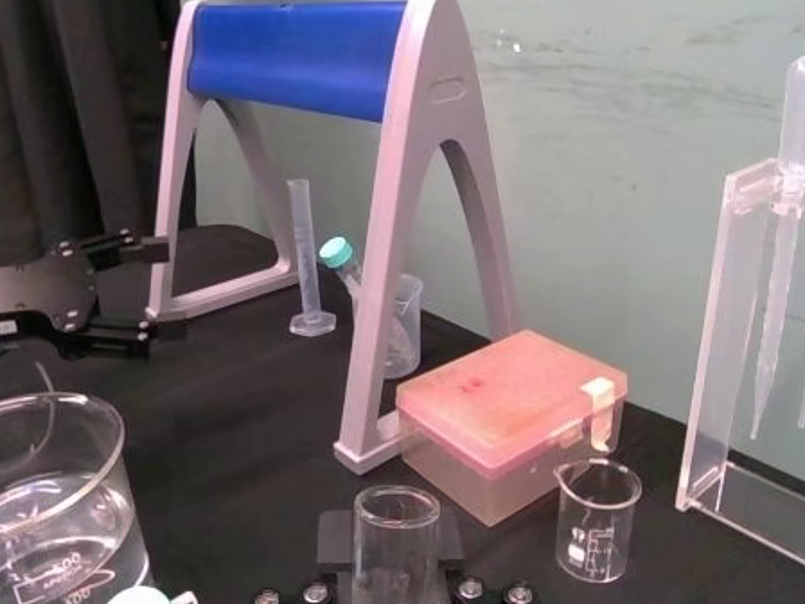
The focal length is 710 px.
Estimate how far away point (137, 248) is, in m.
0.482
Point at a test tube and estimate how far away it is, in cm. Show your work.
Position in the image: (308, 324)
Opposite edges: (311, 210), (312, 334)
Apparent size = sqrt((312 - 311)^2 + (334 - 210)^2) = 124 px
True size: about 10.8 cm
Depth = focal length * true size / apparent size = 710 * 10.8 / 124 = 61.8 cm
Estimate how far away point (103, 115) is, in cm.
92.5
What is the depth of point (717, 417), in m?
0.383
